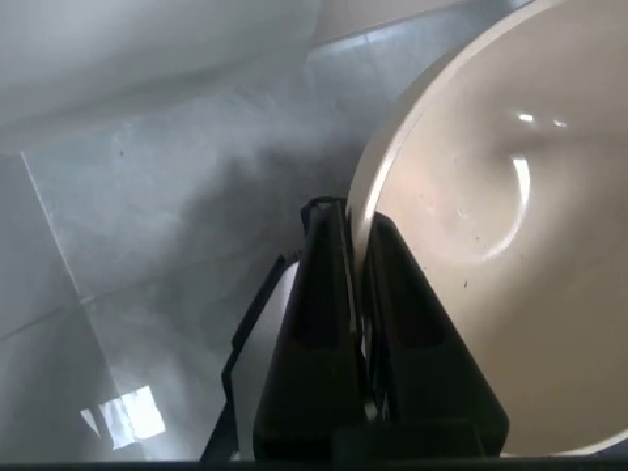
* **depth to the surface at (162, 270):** 692 mm
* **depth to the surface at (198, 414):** 756 mm
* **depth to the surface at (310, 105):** 678 mm
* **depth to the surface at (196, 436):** 767 mm
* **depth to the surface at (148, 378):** 730 mm
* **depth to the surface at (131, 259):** 680 mm
